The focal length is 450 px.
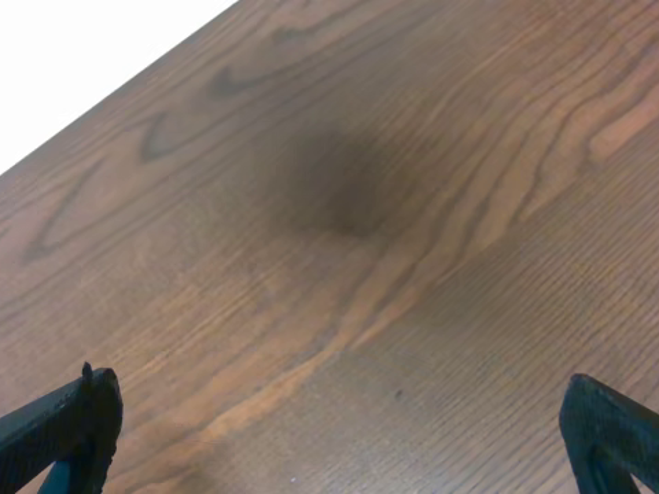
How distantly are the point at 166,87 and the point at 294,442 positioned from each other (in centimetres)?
34.7

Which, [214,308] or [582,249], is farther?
[214,308]

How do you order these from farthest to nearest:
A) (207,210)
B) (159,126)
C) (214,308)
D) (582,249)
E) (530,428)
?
(159,126), (207,210), (214,308), (582,249), (530,428)

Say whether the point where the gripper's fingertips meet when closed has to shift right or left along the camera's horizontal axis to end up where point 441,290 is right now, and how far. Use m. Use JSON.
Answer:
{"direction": "right", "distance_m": 0.078}

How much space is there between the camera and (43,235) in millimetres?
414

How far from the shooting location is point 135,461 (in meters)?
0.328

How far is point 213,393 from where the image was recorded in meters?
0.330

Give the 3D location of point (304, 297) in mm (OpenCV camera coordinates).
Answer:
(-19, 38, 338)

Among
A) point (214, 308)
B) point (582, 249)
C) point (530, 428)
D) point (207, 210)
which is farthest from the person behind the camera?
point (207, 210)

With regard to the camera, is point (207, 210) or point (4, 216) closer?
point (207, 210)

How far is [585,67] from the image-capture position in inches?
13.56

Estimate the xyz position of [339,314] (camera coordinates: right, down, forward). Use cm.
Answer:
(0.8, 5.0, 32.7)

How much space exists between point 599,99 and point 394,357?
25.1 centimetres

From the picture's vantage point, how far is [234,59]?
16.93 inches

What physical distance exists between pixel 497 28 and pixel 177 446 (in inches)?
16.58

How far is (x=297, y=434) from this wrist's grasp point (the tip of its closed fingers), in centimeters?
23.4

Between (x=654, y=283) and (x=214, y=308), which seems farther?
(x=214, y=308)

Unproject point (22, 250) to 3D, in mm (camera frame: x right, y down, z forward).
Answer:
(-282, 3, 414)

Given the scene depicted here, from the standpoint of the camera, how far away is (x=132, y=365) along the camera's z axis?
0.353m

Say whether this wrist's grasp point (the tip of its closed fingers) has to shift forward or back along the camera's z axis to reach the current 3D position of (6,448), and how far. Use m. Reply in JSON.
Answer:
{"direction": "back", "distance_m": 0.026}

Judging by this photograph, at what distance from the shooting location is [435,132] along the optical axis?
357 mm

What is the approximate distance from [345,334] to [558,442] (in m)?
0.151

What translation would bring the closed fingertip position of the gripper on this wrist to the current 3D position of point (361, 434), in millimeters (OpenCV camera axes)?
(20, 91, 203)

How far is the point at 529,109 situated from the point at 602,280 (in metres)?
0.143

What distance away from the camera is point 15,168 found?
0.447m

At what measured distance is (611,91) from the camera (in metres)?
0.333

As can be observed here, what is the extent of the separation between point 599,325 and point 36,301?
17.53 inches
